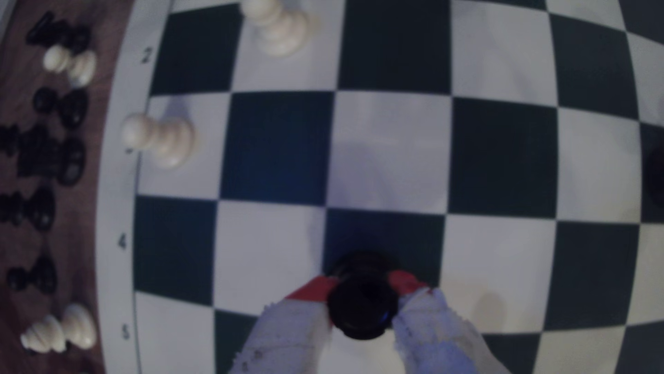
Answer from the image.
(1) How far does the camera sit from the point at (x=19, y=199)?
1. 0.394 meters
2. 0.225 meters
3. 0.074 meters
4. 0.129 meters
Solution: 4
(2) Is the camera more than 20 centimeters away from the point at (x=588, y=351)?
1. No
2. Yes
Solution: 1
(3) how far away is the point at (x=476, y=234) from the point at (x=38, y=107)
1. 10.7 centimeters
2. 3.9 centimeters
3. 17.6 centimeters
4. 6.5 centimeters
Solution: 3
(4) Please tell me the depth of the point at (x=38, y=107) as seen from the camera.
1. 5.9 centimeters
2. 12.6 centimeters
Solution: 2
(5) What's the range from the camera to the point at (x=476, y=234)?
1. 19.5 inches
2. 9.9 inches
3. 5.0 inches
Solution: 3
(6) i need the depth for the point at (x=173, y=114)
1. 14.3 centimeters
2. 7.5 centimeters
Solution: 1
